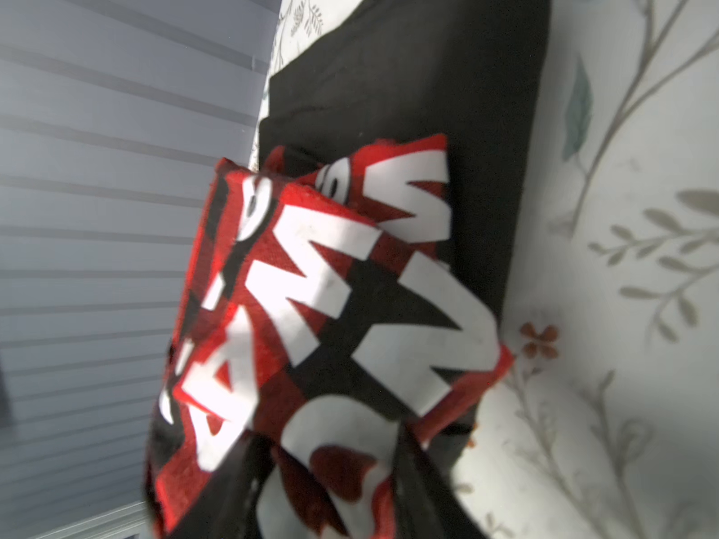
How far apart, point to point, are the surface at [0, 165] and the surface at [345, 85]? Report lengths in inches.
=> 14.2
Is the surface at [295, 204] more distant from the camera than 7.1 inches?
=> No.
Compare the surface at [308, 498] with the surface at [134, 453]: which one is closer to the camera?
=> surface at [308, 498]
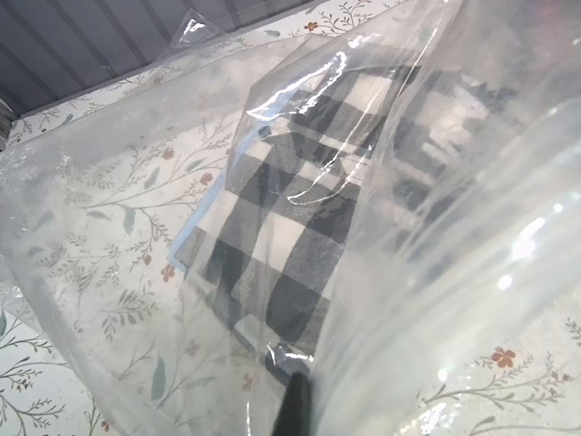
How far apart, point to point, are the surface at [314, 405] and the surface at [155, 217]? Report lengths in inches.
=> 13.6
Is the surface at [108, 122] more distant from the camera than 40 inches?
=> No.
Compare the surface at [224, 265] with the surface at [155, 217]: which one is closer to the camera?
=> surface at [224, 265]
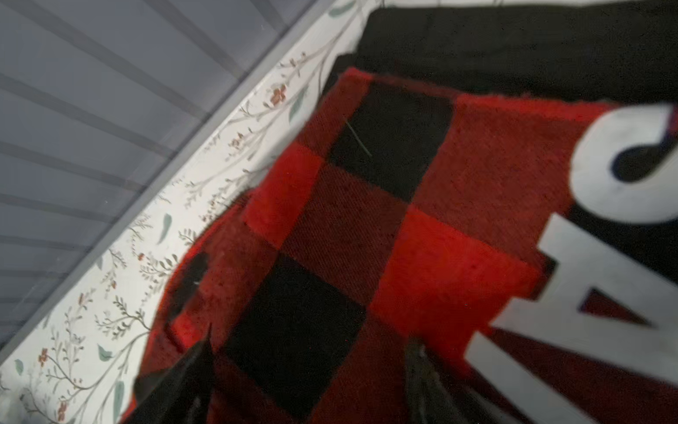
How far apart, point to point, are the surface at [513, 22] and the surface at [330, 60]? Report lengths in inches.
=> 4.4
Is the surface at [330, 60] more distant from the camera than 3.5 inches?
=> Yes.
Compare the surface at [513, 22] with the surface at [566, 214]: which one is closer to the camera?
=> surface at [566, 214]
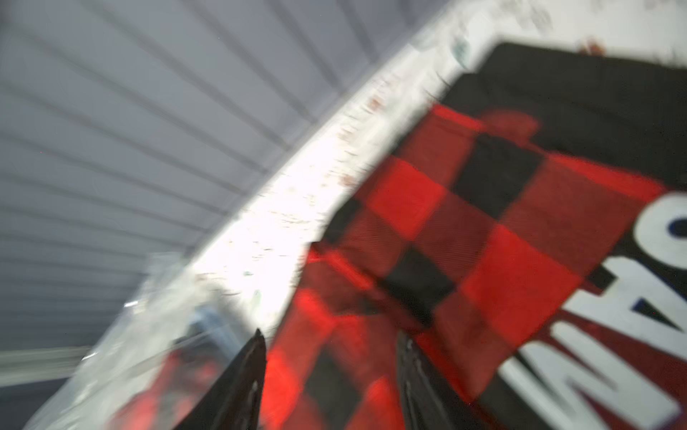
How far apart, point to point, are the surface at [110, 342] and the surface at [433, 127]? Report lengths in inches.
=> 29.3
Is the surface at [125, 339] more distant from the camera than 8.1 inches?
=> Yes.
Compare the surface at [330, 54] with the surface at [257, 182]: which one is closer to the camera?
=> surface at [330, 54]
